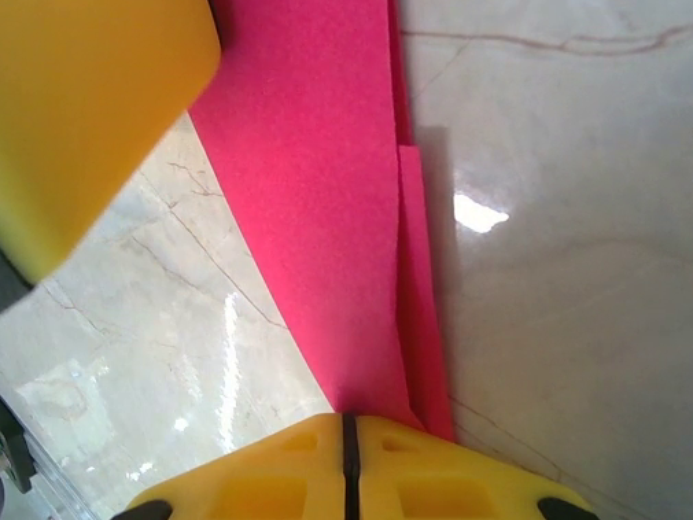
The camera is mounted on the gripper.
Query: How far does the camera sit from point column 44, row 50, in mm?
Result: 51 mm
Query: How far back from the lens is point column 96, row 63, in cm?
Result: 5.7 cm
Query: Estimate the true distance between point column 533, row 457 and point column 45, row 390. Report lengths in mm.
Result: 229 mm
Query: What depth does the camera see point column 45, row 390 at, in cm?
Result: 23.6 cm
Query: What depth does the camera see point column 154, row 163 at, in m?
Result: 0.103 m
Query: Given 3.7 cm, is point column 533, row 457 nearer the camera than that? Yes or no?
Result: No
